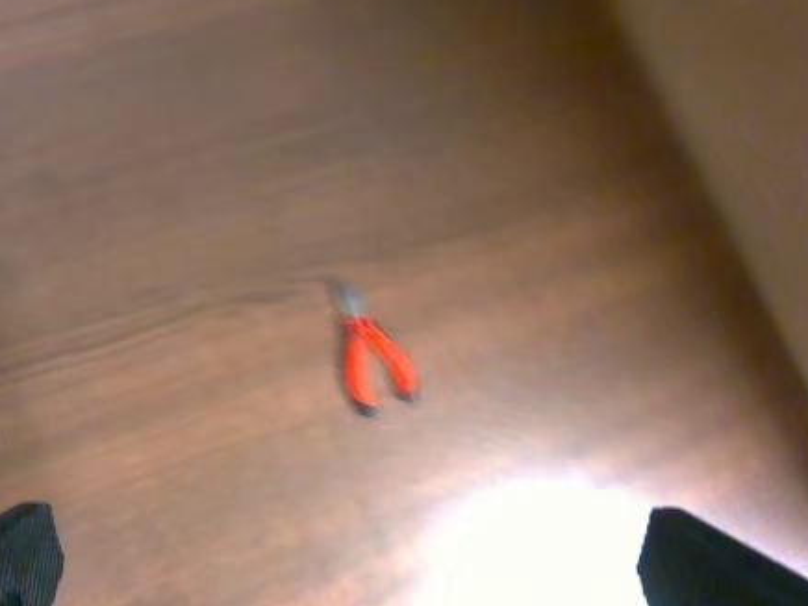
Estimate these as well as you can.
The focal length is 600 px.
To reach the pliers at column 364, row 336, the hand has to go right.
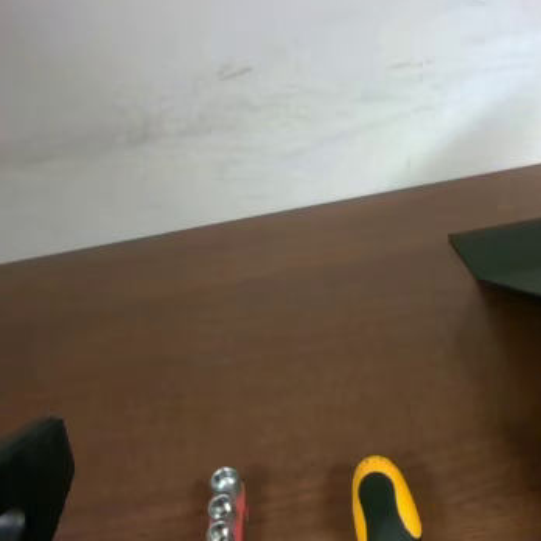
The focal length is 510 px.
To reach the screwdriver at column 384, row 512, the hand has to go right.
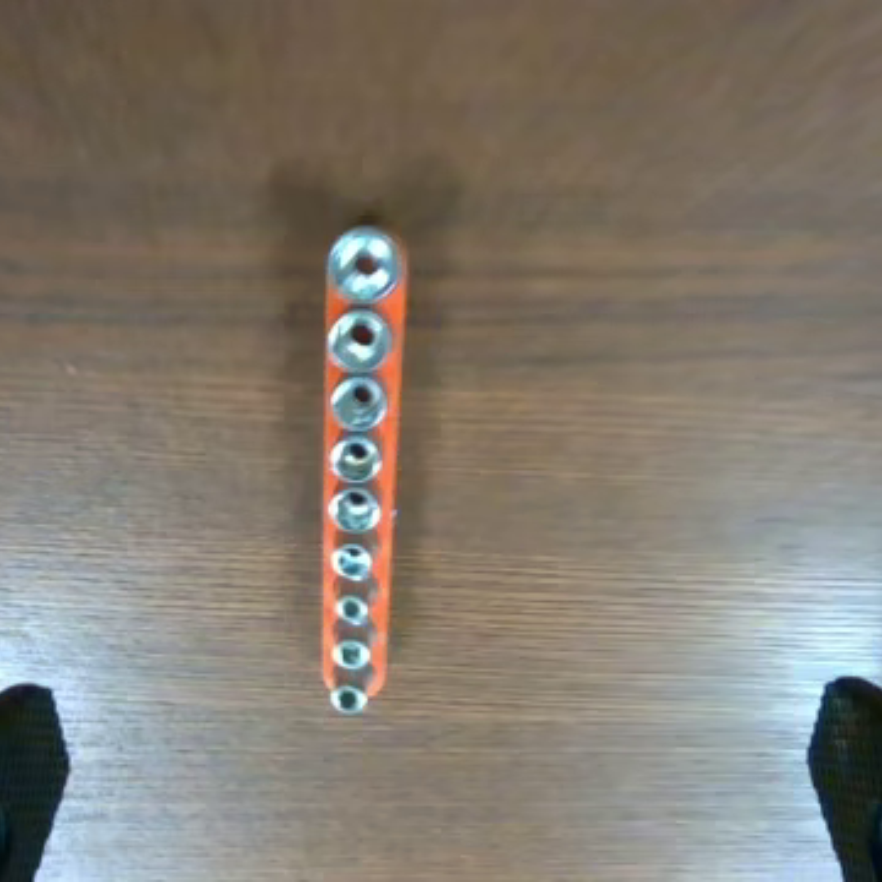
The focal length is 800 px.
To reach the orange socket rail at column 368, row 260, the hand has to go left.
